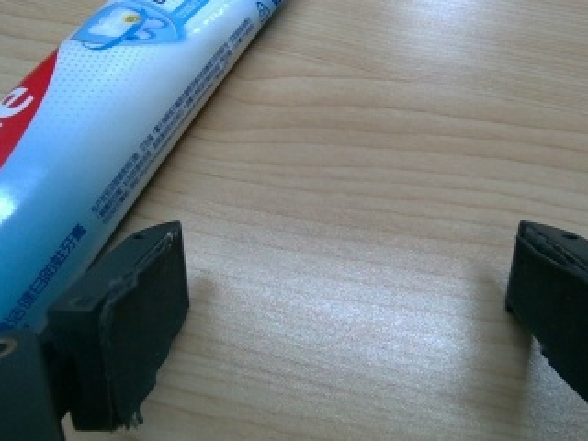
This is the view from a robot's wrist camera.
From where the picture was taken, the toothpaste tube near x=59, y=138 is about 9.5 centimetres away.
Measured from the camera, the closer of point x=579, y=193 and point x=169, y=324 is point x=169, y=324.
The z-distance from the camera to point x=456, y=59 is 14.4 centimetres.
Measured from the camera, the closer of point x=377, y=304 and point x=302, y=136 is point x=377, y=304.
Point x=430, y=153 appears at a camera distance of 12.5 centimetres.
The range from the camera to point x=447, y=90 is 13.7 centimetres.
